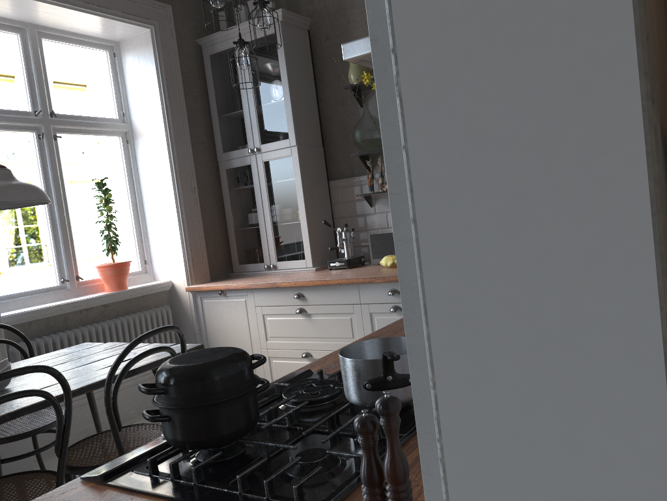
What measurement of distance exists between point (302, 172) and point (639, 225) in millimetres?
3960

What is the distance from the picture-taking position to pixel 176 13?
4.46 meters

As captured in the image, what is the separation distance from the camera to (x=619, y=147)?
38 cm

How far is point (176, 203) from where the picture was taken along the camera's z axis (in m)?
4.33

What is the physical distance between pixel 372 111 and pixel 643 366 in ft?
13.4

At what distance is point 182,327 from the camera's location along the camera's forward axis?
14.6 feet

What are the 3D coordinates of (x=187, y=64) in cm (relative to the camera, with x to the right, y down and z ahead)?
(-134, -146, 452)

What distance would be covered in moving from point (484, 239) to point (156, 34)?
443cm

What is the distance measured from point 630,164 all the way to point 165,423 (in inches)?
34.0

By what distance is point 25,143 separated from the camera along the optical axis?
7.35 meters

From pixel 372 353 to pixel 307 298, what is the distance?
2.58m

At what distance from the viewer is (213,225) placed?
4.64 metres

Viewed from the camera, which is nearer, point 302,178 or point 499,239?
point 499,239

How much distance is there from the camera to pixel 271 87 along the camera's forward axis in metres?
4.29

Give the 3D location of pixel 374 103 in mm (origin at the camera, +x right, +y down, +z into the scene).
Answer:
(118, -1096, 4306)

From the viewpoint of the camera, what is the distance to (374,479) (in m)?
0.75

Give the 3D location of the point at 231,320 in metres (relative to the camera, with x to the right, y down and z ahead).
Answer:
(-0.91, 0.50, 4.16)

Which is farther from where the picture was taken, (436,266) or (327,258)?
(327,258)

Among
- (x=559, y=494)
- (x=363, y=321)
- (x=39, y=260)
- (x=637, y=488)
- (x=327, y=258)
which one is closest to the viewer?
(x=637, y=488)

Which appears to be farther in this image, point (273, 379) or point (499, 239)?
point (273, 379)

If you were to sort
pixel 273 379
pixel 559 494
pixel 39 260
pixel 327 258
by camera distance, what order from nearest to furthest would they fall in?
pixel 559 494, pixel 273 379, pixel 327 258, pixel 39 260

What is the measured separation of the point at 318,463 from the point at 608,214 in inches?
26.3

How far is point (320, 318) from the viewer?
12.3 feet
